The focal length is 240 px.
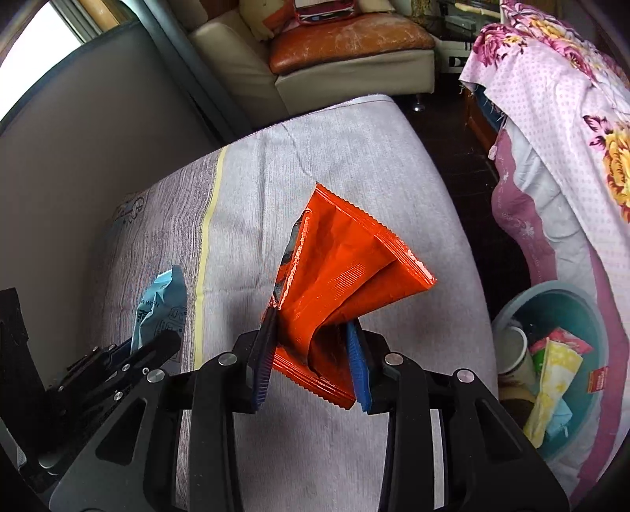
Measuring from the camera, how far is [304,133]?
0.279 m

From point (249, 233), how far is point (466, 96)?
764 millimetres

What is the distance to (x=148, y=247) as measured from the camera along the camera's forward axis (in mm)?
296

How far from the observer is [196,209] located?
283 millimetres

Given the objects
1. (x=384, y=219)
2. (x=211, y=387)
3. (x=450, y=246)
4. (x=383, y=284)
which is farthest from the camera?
(x=384, y=219)

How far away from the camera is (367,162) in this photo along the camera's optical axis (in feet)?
0.767

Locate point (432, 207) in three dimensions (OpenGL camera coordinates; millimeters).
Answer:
(107, 41, -192)

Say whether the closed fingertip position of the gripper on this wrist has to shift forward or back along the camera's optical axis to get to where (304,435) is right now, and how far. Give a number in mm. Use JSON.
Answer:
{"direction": "forward", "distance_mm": 20}

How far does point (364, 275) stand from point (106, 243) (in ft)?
1.668

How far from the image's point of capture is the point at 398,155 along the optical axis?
225 millimetres

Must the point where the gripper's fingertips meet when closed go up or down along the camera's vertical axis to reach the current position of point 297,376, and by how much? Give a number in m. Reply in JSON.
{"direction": "down", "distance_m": 0.023}

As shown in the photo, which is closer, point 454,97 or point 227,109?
point 227,109

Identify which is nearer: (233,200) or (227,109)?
(233,200)

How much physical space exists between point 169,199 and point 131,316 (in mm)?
184

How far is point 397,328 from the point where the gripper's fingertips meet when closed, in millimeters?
74

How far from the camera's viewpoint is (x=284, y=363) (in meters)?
0.110

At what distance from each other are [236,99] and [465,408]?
3.421 ft

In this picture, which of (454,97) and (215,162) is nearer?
(215,162)

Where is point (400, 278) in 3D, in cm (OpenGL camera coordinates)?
(4.1, -1.1, -10.6)

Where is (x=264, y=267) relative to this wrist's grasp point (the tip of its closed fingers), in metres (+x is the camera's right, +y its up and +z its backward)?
(-0.044, 0.024, -0.088)

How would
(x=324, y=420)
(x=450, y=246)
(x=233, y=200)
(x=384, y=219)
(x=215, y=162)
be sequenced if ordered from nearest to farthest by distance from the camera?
(x=324, y=420) < (x=450, y=246) < (x=384, y=219) < (x=233, y=200) < (x=215, y=162)

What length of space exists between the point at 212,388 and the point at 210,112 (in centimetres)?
103.1

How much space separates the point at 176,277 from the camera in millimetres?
156

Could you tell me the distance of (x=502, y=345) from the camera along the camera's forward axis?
0.188 m

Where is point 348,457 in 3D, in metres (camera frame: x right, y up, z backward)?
(0.028, -0.152, -0.132)

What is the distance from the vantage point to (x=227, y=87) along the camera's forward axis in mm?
726

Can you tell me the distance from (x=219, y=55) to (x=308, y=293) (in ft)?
3.022
